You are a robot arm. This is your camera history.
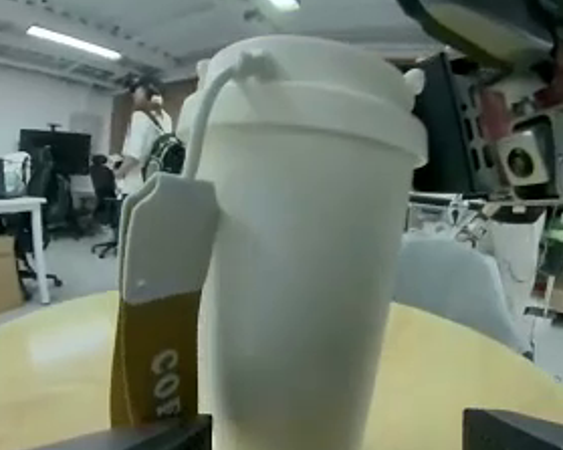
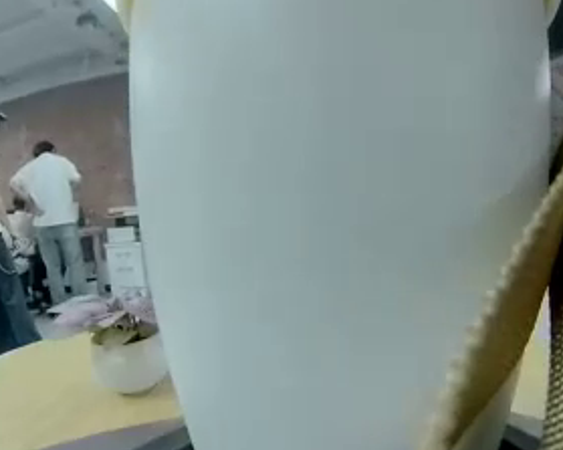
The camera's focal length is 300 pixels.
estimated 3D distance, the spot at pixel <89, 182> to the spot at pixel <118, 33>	1.75 meters.
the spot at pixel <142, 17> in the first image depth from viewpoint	3.46 meters.
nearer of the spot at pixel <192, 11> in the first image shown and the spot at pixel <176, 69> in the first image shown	The spot at pixel <192, 11> in the first image shown.
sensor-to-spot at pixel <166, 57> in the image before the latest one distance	4.66 meters.
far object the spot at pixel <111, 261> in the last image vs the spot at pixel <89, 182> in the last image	The spot at pixel <89, 182> in the last image.
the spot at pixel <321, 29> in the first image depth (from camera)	3.46 meters.
